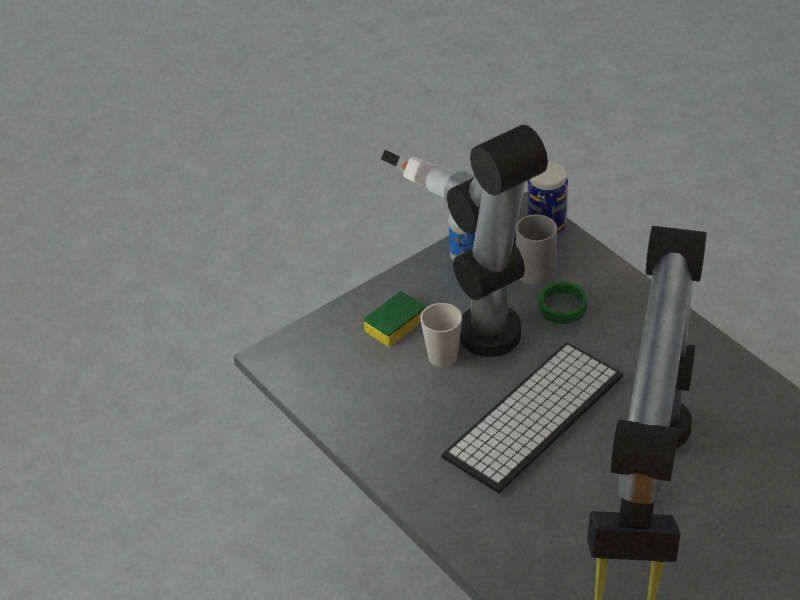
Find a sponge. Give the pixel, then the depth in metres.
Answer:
(394,318), 3.129 metres

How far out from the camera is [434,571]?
3.641 metres

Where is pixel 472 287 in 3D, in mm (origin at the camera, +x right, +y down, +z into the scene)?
(131, -23, 2988)

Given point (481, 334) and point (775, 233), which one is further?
point (775, 233)

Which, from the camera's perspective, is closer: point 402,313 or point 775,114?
point 402,313

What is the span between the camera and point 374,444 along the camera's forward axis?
9.671ft

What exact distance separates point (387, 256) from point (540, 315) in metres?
1.277

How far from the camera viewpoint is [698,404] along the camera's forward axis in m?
2.979

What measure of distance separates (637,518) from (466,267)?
2.368 ft

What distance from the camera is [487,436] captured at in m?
2.926

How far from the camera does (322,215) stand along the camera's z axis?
453.1cm

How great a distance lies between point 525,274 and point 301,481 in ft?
3.012

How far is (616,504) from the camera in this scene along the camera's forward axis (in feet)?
9.260

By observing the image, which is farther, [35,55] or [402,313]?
[35,55]

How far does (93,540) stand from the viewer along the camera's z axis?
12.304 feet

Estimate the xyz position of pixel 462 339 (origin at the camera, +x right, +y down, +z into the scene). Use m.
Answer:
(0.117, 0.074, 3.099)

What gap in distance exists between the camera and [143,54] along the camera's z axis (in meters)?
5.129

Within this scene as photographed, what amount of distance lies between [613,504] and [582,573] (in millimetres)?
157
